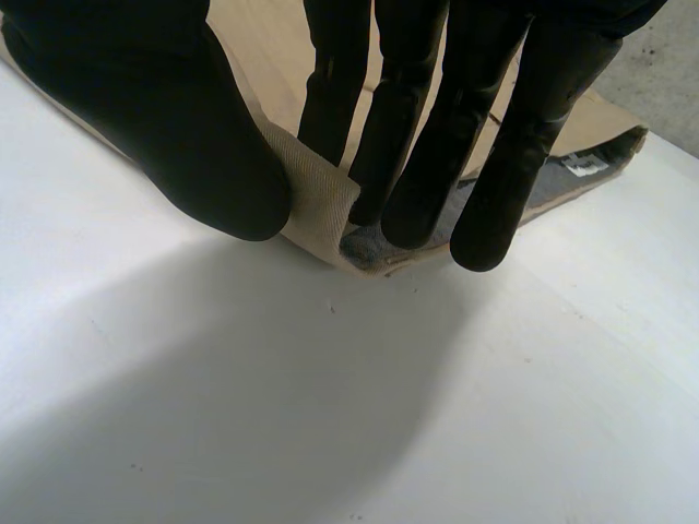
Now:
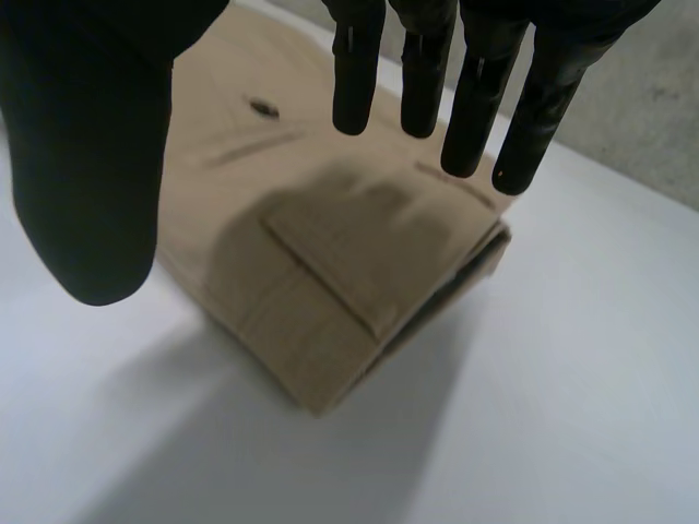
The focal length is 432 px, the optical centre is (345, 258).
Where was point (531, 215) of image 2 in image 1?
[681, 224]
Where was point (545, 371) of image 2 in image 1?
out of view
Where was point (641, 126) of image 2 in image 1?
out of view
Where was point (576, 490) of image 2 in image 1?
out of view
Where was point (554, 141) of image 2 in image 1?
[691, 155]
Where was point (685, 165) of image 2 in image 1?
out of view
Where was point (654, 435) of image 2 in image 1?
out of view
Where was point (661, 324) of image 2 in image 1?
out of view
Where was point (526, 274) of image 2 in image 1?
[685, 281]
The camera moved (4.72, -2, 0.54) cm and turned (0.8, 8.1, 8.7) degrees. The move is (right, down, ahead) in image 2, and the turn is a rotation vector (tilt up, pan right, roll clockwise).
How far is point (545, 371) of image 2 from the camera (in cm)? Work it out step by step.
In image 1: out of view, so can't triangulate
Depth by eye ≈ 19.8 cm
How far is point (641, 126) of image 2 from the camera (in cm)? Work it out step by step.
In image 1: out of view, so can't triangulate
Depth by eye ≈ 56.4 cm
